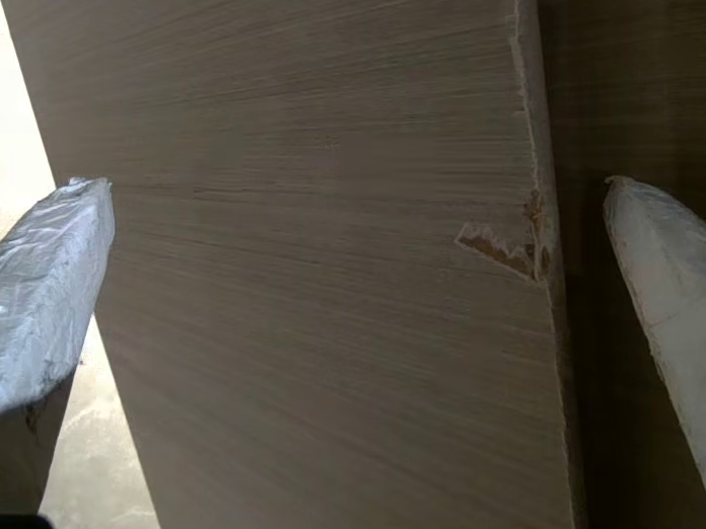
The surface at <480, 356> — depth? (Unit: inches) Around 5.7 inches.
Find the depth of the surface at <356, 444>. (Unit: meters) Somewhere near 0.189 meters.
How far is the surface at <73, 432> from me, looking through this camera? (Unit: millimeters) Roughly 541 millimeters from the viewpoint.
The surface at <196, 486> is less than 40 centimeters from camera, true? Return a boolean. true
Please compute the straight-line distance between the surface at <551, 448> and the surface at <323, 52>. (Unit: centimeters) 9.9 centimeters or so.
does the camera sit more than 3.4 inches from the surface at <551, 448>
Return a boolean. true
